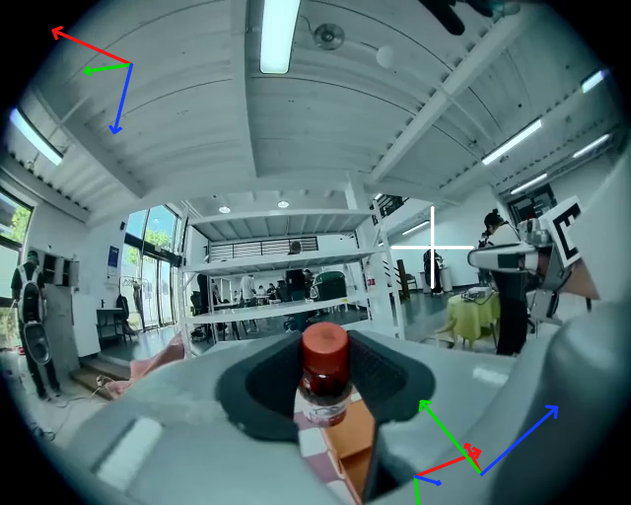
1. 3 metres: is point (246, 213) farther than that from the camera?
No.
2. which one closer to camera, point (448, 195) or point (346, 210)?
Point (346, 210).
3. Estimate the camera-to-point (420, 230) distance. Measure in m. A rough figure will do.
4.5 metres.
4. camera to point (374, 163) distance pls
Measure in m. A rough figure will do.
2.0 metres.
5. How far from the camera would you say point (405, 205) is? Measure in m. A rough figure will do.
3.8 metres.
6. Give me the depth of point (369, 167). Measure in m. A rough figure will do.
2.1 metres.
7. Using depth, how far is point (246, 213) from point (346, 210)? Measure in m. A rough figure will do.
0.9 metres.
